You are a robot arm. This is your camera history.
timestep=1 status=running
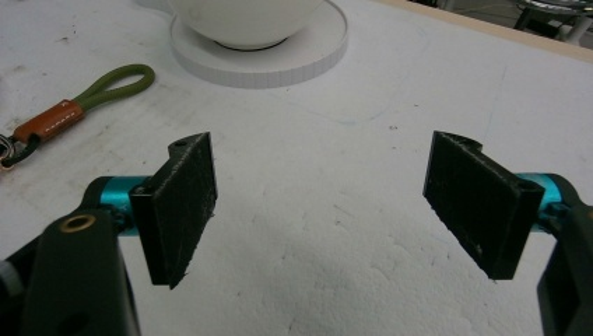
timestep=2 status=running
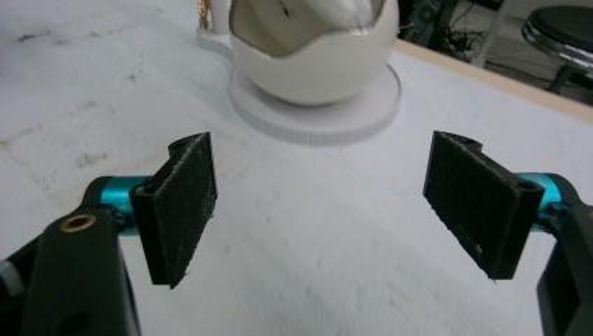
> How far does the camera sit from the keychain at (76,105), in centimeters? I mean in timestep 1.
The camera is 21.2cm from the keychain at (76,105).
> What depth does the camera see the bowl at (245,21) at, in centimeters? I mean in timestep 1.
Somewhere near 21.5cm.
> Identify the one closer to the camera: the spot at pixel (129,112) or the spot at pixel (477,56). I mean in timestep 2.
The spot at pixel (129,112) sits closer.
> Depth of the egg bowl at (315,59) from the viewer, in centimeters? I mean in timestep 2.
Its depth is about 20.3cm.
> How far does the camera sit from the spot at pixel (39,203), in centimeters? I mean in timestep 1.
I'd estimate 17.5cm.
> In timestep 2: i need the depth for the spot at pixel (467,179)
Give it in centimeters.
Around 8.8cm.
